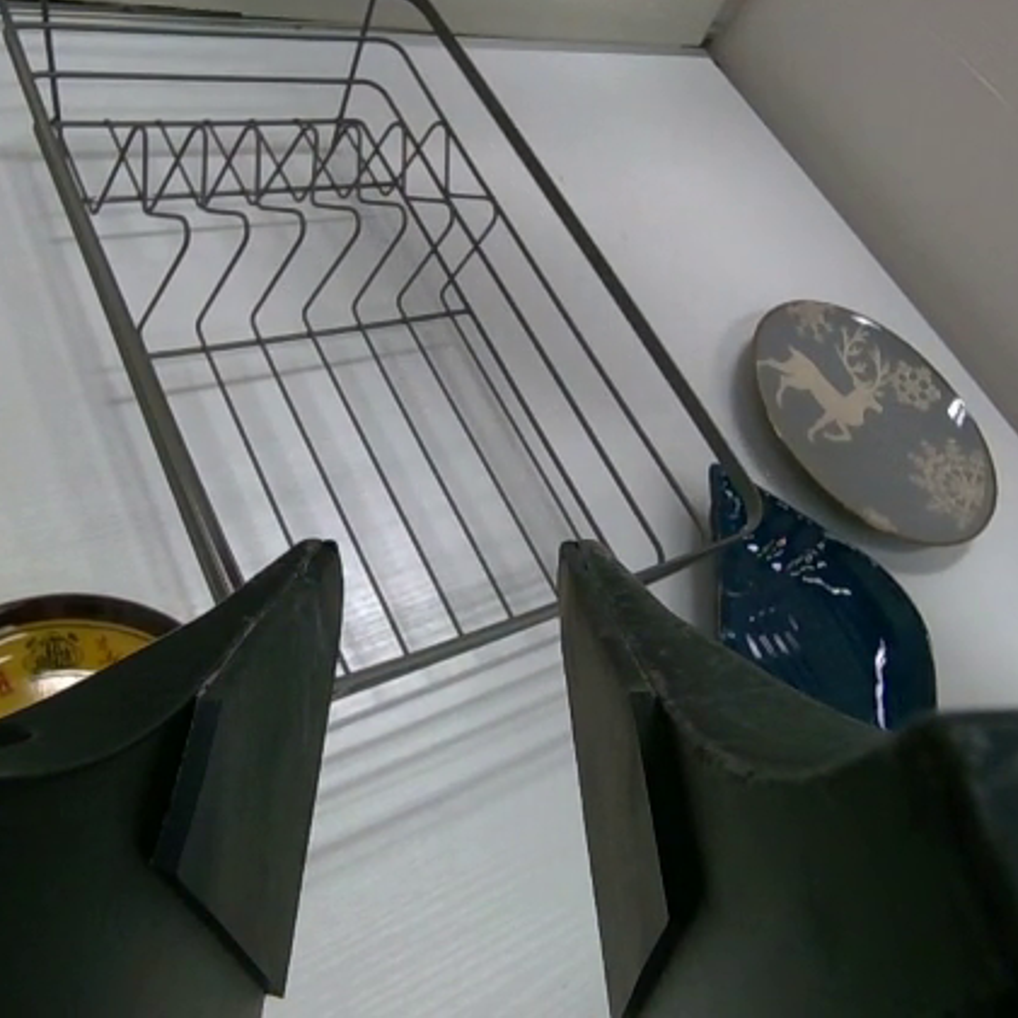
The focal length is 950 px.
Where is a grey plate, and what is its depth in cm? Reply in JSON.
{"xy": [876, 448], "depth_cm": 68.7}
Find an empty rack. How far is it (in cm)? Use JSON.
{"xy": [337, 315], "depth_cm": 55.9}
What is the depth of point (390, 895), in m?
0.391
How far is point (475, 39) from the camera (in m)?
0.800
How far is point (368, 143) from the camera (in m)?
0.659
